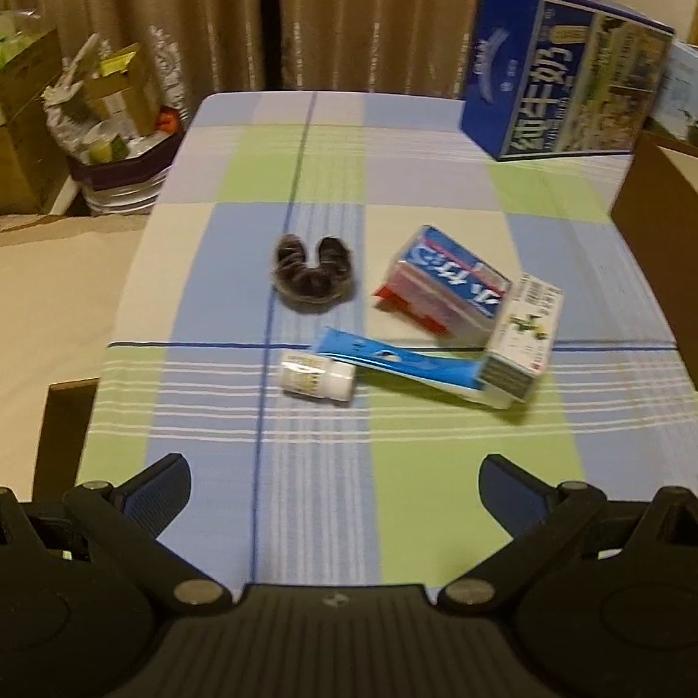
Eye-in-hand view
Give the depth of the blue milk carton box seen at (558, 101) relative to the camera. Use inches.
17.7 inches
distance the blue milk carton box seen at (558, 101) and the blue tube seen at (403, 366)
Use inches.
15.9 inches
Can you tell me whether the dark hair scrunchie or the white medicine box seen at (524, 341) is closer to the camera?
The white medicine box
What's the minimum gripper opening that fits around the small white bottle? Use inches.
1.1 inches
